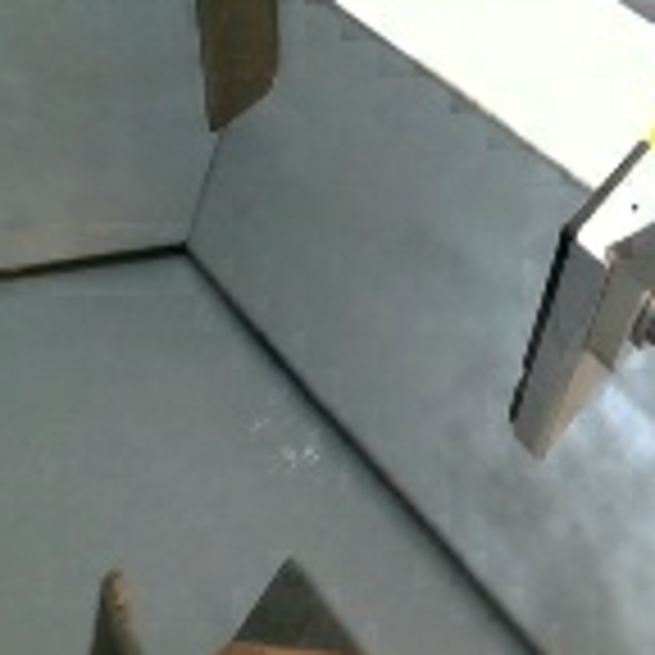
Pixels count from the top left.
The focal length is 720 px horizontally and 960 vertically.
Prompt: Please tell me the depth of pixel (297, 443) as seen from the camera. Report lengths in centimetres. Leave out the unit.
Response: 44.4

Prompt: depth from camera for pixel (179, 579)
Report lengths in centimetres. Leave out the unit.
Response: 33.9

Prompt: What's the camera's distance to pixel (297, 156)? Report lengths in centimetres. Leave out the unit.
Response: 54.8

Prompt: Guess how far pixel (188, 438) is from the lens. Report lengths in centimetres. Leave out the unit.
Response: 41.2

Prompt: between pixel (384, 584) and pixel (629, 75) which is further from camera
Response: pixel (629, 75)

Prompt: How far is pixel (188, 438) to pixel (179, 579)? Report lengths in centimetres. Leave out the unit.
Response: 8.5

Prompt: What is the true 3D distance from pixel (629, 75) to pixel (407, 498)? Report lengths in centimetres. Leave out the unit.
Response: 30.6

